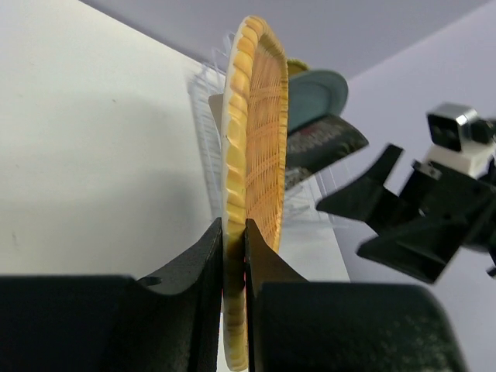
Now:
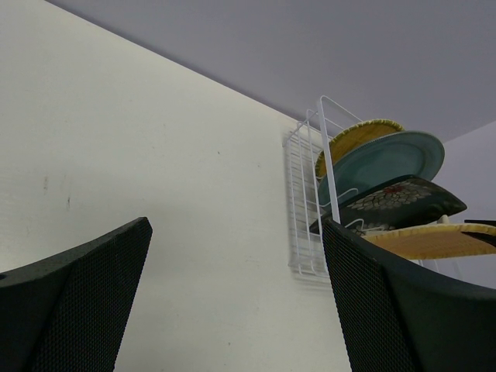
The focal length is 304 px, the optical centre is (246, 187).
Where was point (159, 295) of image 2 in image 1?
hidden
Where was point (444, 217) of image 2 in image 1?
[349, 155]
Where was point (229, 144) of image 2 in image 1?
[126, 91]
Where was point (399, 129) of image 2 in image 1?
[307, 70]
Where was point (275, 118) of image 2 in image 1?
[176, 60]
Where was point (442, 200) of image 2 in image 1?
[349, 138]
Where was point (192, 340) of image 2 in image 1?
hidden
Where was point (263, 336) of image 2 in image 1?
hidden
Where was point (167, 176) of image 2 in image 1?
[49, 133]
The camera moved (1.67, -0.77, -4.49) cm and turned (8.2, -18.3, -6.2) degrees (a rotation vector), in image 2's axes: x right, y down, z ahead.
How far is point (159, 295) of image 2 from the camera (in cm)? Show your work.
In image 1: hidden, so can't triangulate
Estimated depth ≈ 34.1 cm
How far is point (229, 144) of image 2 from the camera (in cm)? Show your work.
In image 1: (126, 91)
Lens distortion: small
Corrected for the turn = (126, 91) rotated by (-8.2, 18.3, 6.2) degrees = (238, 136)
Disparity in x = 238 - 229 = 9 px, too small to triangulate
Estimated depth ≈ 49.7 cm
